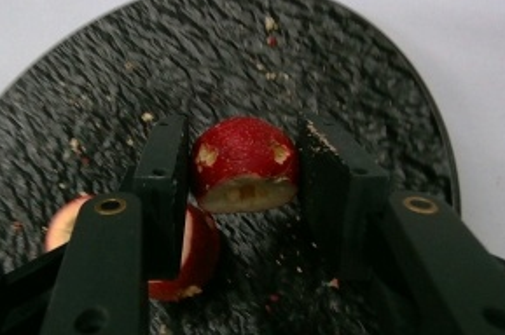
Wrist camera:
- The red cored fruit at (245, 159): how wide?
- 2.6 centimeters.
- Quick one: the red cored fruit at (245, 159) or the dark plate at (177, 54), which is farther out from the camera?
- The dark plate.
